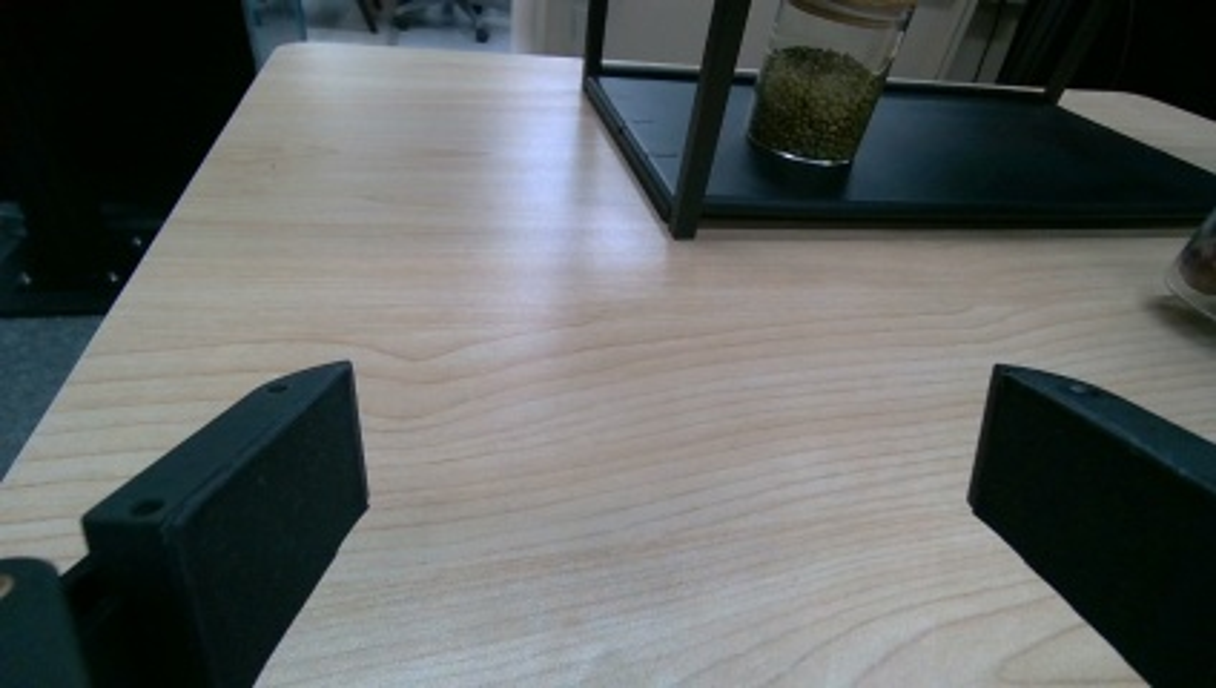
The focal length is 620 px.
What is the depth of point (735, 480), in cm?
16.8
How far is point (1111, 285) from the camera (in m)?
0.29
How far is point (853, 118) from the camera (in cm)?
32.5
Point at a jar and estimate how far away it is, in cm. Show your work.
Pixel: (833, 41)
Opposite edges: (767, 56), (880, 88)
Size in pixels = √((880 − 767)² + (88 − 56)²) = 117 px
Actual size ≈ 6.0 cm
Depth = focal length × actual size / size in pixels = 620 × 6.0 / 117 = 31.8 cm
